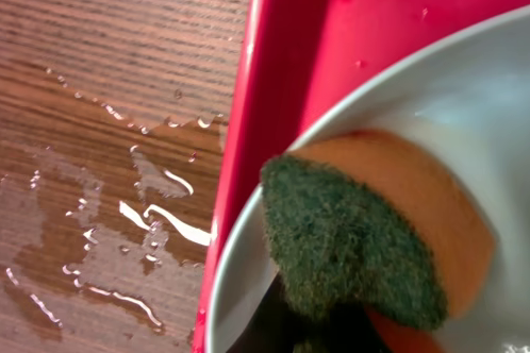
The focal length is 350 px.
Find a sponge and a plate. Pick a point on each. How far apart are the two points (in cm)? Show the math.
Sponge: pixel (378, 234), depth ≈ 7.2 cm
Plate: pixel (522, 98), depth ≈ 7.9 cm
Difference in the image plane ≈ 4.6 cm
Depth difference = 7.9 - 7.2 = 0.7 cm
Total distance = √(difference in the image plane² + depth difference²) = √(4.6² + 0.7²) = 4.7 cm
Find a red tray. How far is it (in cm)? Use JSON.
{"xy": [340, 21], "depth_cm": 8.8}
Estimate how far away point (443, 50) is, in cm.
7.5
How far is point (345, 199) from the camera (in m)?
0.072
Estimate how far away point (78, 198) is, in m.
0.121
